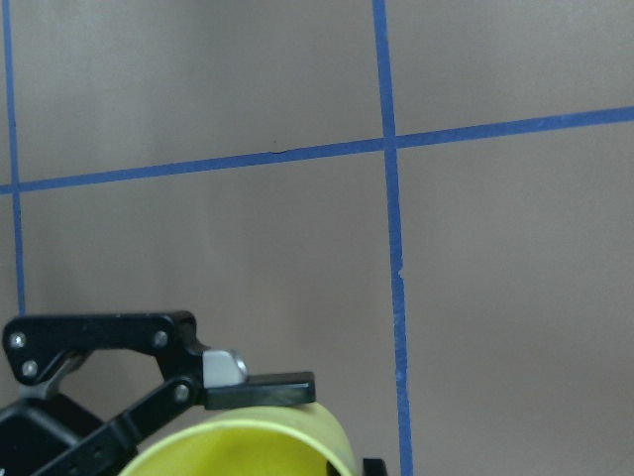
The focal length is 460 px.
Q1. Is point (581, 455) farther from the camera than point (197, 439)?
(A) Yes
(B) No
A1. (A) Yes

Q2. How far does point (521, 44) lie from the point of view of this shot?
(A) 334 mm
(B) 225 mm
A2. (A) 334 mm

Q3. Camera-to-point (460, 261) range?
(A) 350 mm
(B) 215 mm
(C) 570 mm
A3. (A) 350 mm

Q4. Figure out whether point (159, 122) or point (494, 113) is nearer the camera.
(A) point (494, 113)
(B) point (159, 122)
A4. (A) point (494, 113)

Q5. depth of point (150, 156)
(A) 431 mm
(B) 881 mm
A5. (A) 431 mm

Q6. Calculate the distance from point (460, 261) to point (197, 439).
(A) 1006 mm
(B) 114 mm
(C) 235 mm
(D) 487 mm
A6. (C) 235 mm

